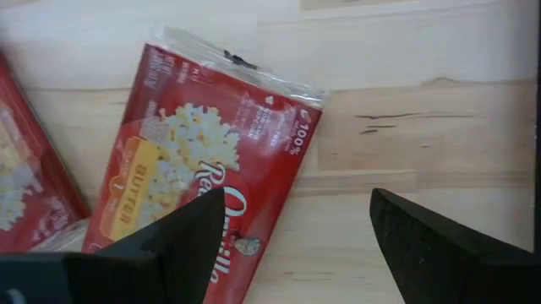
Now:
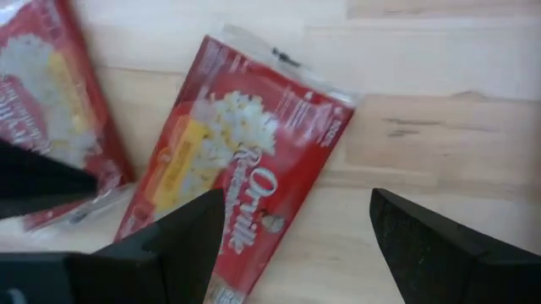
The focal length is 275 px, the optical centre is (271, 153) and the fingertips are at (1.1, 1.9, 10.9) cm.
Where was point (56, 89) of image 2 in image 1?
out of view
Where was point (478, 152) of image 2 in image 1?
[456, 141]
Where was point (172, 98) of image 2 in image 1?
[117, 118]
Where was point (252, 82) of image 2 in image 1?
[205, 91]
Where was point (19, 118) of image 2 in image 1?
out of view
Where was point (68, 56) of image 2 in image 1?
out of view
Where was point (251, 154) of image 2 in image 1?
[214, 171]
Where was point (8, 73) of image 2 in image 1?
out of view
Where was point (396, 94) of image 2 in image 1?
[364, 87]
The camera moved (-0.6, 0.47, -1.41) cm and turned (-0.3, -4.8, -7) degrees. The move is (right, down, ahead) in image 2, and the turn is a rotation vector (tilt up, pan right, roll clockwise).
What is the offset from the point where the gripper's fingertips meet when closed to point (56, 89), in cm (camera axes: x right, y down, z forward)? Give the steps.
Same point in image 1: out of view, so can't triangulate
Depth by eye: about 17.6 cm
Right of the camera: about -14.0 cm
Down from the camera: about -4.2 cm
From the fingertips = (right, down, depth) - fingertips = (-14.0, -4.2, 17.6) - (1.1, 1.9, 10.9) = (-15.1, -6.1, 6.7) cm
Would closing now pinch that exact spot? no
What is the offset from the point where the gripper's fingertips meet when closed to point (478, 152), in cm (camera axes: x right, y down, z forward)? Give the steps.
Same point in image 1: (456, 141)
Lens distortion: small
Without the rotation = (456, 141) rotated by (0.3, 4.8, 7) degrees = (492, 164)
Shift in x = 492 - 478 = 14 px
Pixels from centre = 492 - 271 = 221 px
Depth = (focal length * move right - pixels from centre * move ahead) / shift = (275 * (-0.6) - 221 * (-1.41)) / 14 = (-165 - (-311.61)) / 14 = 146.61 / 14 = 10.5 cm
Right of the camera = (x - centre x) * depth / focal length = (478 - 271) * 10.5 / 275 = 7.9 cm
Down from the camera = (y - centre y) * depth / focal length = (152 - 153) * 10.5 / 275 = 0.0 cm
From the fingertips = (right, down, depth) - fingertips = (7.9, 0.0, 10.5) - (1.1, 1.9, 10.9) = (6.8, -1.9, -0.4) cm
Would closing now pinch that exact spot? no
